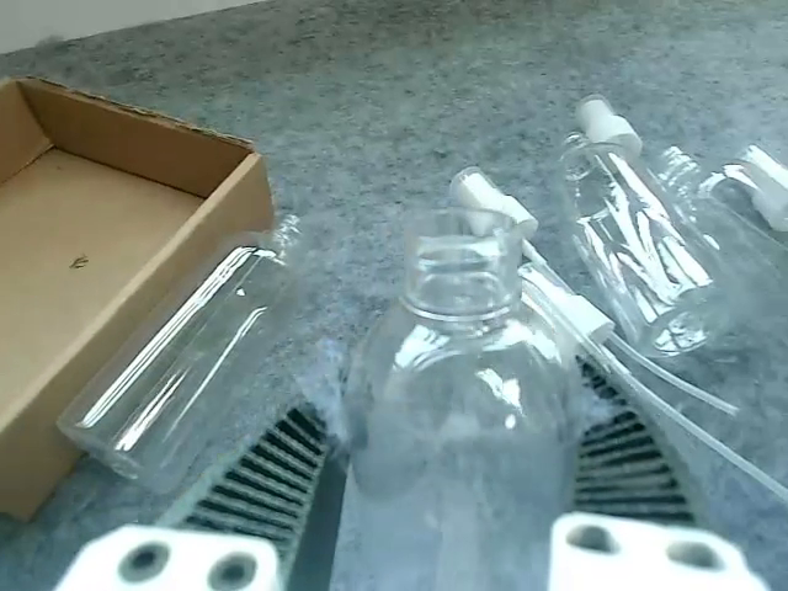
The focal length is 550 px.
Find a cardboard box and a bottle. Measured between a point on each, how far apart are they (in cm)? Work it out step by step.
Cardboard box: at (121, 196), depth ~ 27.4 cm
Bottle: at (463, 388), depth ~ 10.1 cm
Offset across the image ~ 16.0 cm
Depth offset = 27.4 - 10.1 = 17.3 cm
Distance = sqrt(offset across the image**2 + depth offset**2) = sqrt(16.0**2 + 17.3**2) = 23.6 cm
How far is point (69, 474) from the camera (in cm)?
19.2
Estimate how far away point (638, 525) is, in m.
0.077
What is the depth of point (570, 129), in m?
0.301
